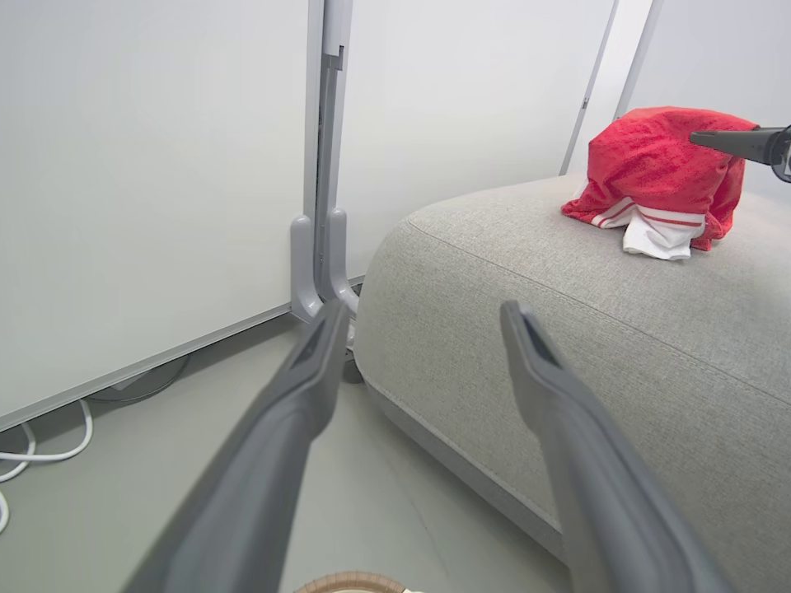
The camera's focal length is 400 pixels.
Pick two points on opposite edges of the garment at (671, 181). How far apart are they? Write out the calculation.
Real size ≈ 16.7 cm
Opposite edges: (588, 161), (739, 198)
Apparent size = sqrt((739 - 588)^2 + (198 - 161)^2) = 155 px
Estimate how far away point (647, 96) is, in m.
1.258
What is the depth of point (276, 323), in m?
0.803
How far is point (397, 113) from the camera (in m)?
0.755
